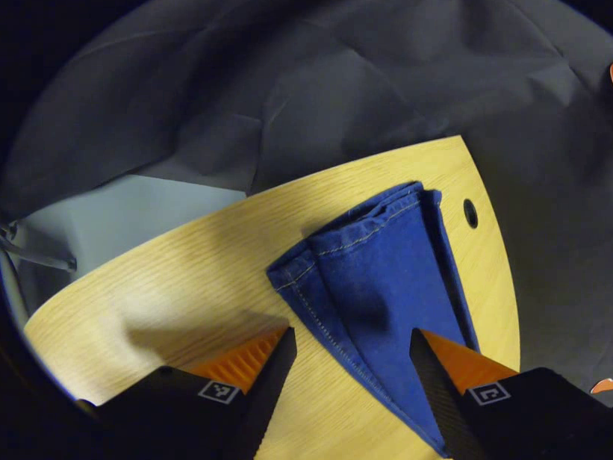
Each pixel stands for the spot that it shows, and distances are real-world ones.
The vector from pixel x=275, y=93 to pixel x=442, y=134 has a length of 16.1 inches.
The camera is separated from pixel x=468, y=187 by 14.9 inches.
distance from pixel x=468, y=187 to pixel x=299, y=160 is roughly 18.4 inches
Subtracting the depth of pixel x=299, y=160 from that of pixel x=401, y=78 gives -11.6 inches.
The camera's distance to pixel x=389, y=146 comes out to 21.1 inches.
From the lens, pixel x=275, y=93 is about 19.0 inches away.
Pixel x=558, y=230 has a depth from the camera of 11.4 inches.
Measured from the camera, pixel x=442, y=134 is 17.4 inches away.
